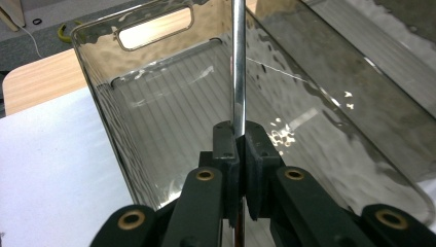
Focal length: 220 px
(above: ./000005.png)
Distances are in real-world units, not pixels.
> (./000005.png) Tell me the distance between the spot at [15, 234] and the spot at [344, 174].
It comes to 28.4 cm.
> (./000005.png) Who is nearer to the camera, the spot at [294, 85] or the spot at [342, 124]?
Looks like the spot at [342, 124].
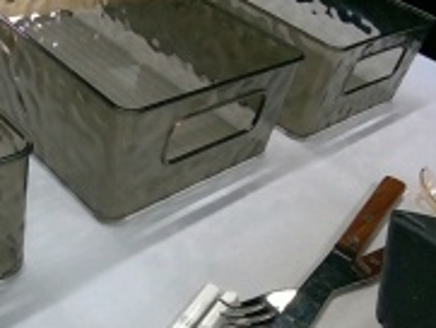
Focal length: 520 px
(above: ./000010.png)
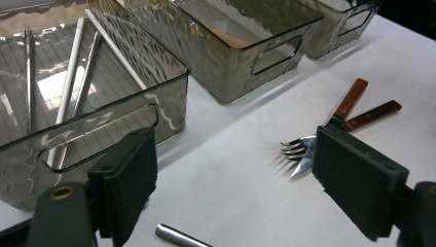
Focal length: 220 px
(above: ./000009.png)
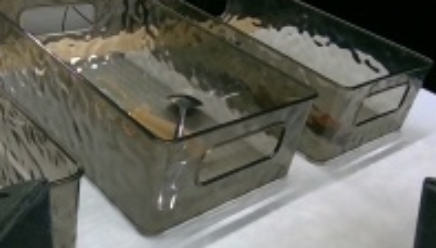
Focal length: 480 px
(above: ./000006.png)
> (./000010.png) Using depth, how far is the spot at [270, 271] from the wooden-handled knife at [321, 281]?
Looks like 2.7 cm.
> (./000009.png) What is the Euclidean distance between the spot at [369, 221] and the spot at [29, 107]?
Looks like 29.1 cm.
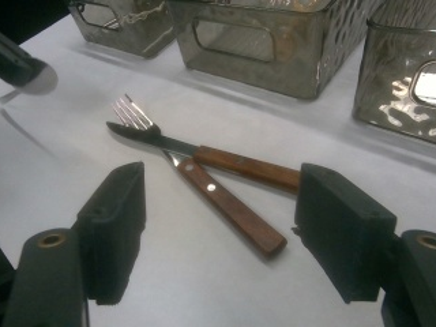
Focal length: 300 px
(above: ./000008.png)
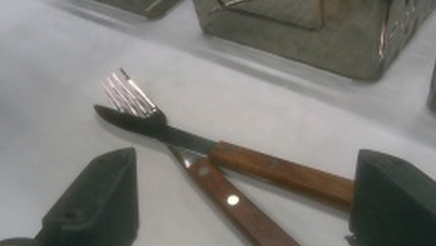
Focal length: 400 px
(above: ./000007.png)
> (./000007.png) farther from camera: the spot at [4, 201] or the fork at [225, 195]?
The spot at [4, 201], it's more distant.
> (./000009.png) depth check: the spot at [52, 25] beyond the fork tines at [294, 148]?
Yes.
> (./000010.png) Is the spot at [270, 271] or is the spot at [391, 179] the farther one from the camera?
The spot at [391, 179] is more distant.
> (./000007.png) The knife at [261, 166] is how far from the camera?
It's roughly 21.1 cm from the lens.
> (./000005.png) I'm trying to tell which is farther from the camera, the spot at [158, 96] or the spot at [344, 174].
The spot at [158, 96], I'd say.
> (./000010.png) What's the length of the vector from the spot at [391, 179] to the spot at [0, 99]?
Around 27.0 cm.
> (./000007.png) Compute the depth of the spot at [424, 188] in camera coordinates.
It's roughly 7.7 cm from the lens.
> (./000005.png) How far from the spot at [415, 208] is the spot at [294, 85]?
I'd say 11.7 cm.
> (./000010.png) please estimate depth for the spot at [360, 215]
Looks like 34.0 cm.
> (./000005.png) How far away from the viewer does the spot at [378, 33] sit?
About 29.8 cm from the camera.
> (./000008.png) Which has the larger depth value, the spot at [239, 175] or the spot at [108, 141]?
The spot at [108, 141] lies farther out.
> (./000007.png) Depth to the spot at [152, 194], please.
I'd estimate 22.8 cm.
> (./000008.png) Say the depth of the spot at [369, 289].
Depth: 7.6 cm.
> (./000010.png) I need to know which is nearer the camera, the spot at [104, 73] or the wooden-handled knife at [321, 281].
The wooden-handled knife at [321, 281], by the look of it.
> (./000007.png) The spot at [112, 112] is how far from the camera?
Looks like 27.7 cm.
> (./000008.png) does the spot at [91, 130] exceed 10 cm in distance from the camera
Yes.
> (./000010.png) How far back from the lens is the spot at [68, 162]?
Its depth is about 29.3 cm.
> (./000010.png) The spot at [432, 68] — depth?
59.6 cm from the camera.
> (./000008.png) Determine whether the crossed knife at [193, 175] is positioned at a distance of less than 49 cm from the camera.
Yes.
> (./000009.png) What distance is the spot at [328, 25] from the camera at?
It's about 30.5 cm away.
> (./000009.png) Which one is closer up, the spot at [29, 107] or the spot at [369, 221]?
The spot at [369, 221].
